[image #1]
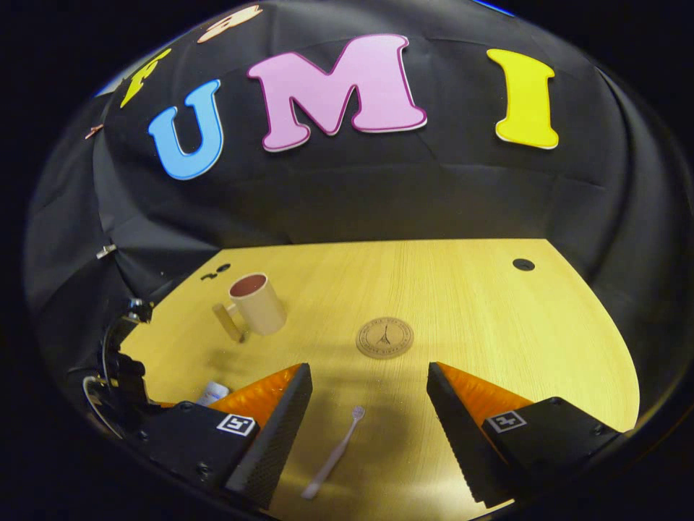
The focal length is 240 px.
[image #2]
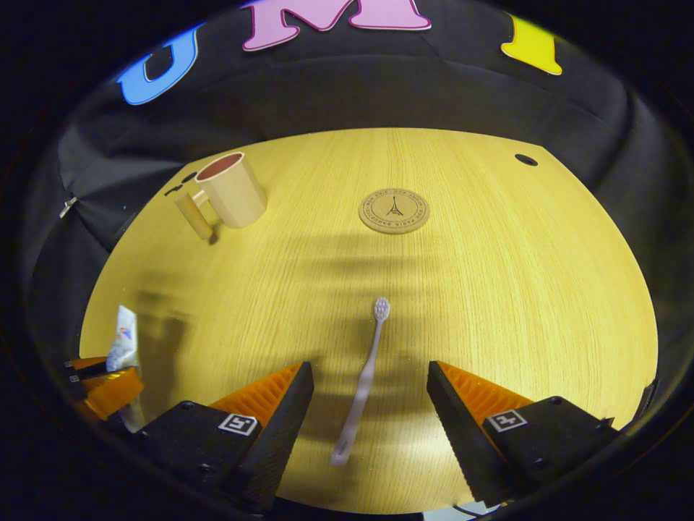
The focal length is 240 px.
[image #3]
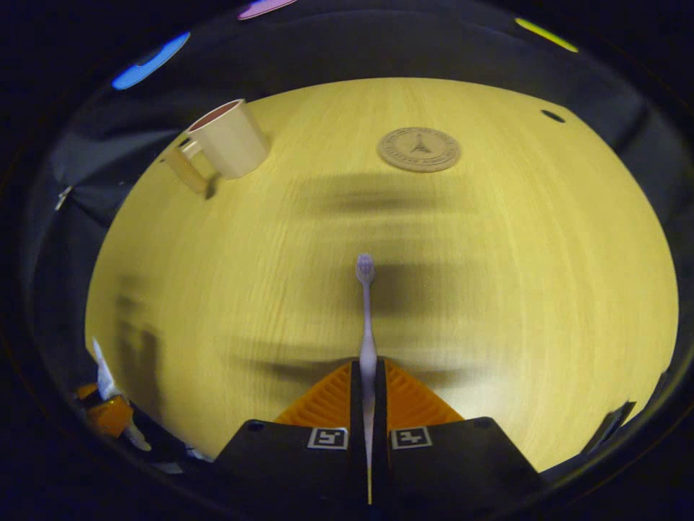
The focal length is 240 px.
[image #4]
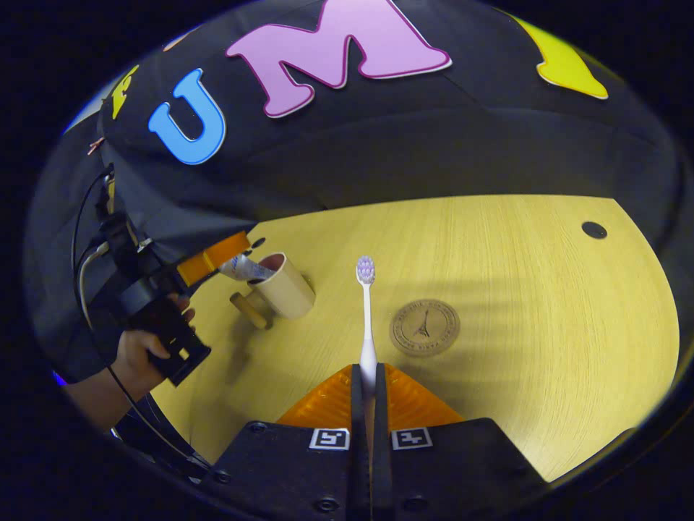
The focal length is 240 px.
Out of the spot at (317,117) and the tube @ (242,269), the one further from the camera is the spot at (317,117).
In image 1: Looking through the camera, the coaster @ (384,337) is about 33cm away.
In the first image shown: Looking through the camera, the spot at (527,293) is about 34cm away.
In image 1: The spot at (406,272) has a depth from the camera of 48cm.
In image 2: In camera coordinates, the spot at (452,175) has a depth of 33cm.
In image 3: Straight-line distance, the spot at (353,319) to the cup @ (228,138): 25cm.
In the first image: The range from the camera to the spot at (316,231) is 65cm.
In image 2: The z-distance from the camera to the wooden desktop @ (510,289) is 20cm.
